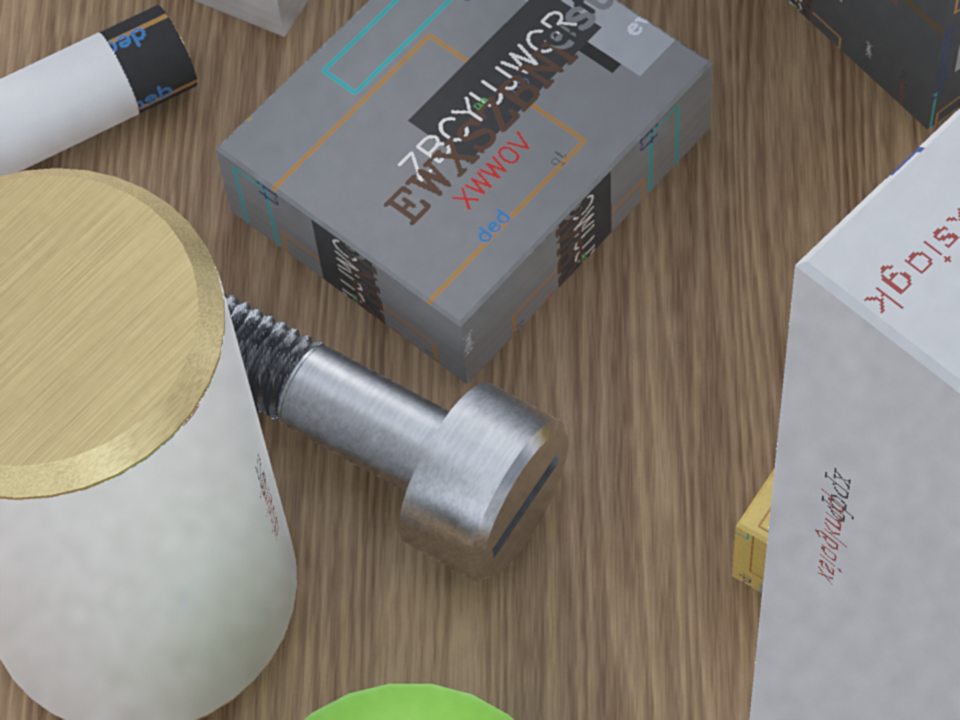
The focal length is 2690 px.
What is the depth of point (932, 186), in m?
0.271
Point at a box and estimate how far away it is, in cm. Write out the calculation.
Location: (465, 157)
Edge pixels: (349, 21), (592, 251)
Apparent size = sqrt((592 - 349)^2 + (251 - 21)^2) = 335 px
Physical size ≈ 7.6 cm
Distance from the camera = focal length * physical size / apparent size = 2690 * 7.6 / 335 = 61.0 cm
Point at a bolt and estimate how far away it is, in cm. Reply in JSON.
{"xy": [414, 444], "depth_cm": 55.8}
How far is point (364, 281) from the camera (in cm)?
59.3
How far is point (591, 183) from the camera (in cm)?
58.7
